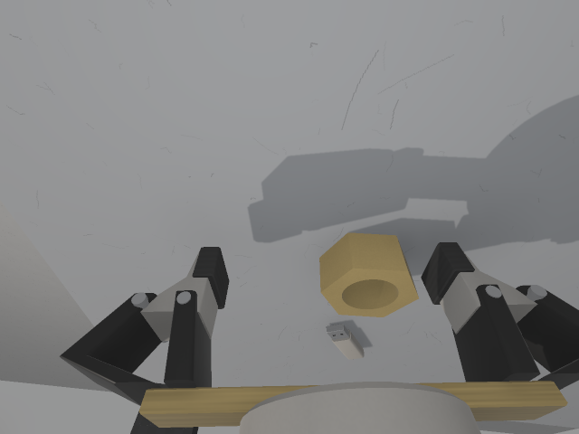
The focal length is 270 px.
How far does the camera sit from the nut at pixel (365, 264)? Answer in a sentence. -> It's about 0.11 meters away.
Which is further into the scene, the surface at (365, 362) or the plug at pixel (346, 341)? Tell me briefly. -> the surface at (365, 362)
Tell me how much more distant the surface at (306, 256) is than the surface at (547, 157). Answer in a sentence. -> The surface at (306, 256) is 0.04 meters farther back.
